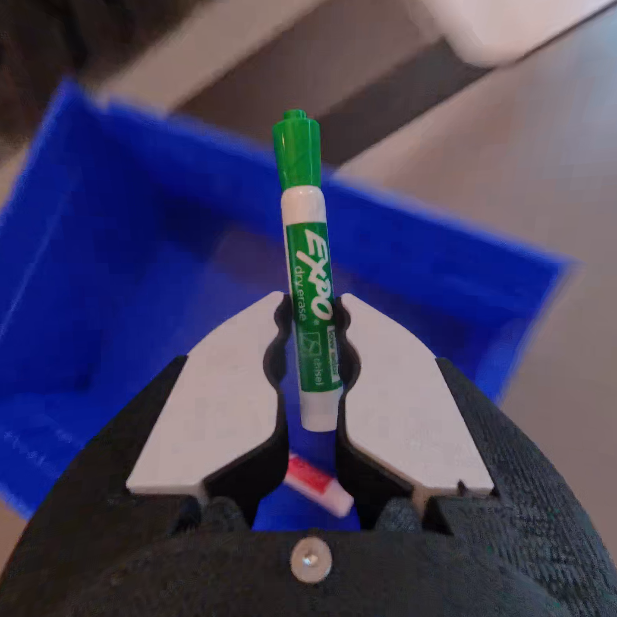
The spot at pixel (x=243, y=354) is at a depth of 95 mm.
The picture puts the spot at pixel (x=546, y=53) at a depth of 247 mm.
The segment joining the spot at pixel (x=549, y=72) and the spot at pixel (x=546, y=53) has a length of 15 mm.
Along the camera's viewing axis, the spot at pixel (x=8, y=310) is 226 mm out.
